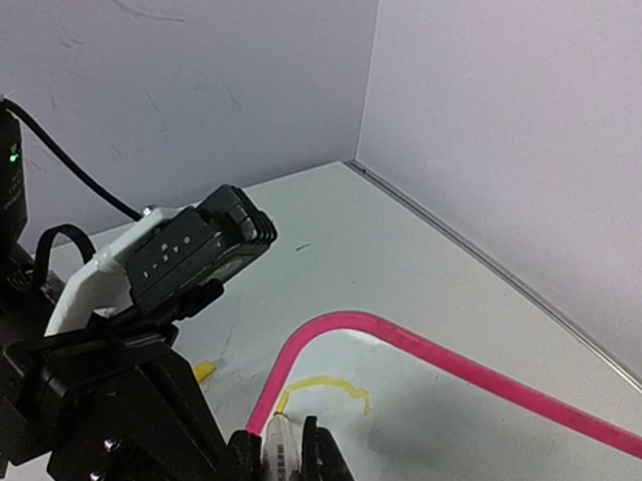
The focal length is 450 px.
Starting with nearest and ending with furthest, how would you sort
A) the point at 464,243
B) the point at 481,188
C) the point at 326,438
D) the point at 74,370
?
the point at 326,438 < the point at 74,370 < the point at 481,188 < the point at 464,243

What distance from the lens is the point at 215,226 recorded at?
13.9 cm

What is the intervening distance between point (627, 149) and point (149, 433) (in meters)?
0.52

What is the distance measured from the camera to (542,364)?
1.465 ft

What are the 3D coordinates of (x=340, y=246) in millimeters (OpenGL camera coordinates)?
(25, -8, -574)

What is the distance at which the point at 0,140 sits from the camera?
5.68 inches

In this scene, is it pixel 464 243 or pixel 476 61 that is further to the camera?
pixel 464 243

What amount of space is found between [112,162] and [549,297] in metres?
0.60

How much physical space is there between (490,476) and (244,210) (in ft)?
0.39

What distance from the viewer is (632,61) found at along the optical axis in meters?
0.37

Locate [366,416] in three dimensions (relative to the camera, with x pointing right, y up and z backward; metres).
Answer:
(0.015, -0.057, -0.136)

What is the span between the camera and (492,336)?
47.6 centimetres

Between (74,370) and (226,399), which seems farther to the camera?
(226,399)

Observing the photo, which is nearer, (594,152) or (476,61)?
(594,152)

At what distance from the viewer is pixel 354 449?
0.14 m

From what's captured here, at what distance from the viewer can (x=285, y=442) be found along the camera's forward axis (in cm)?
8.5

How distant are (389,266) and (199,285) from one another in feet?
1.39

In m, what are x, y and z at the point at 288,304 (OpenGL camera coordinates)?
(-0.035, -0.070, -0.486)

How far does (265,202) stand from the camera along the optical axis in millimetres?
636

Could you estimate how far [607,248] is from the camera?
18.37 inches

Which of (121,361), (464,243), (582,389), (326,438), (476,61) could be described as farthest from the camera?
(464,243)

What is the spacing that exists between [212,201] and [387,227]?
49.1 cm

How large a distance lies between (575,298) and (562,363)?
0.366 feet
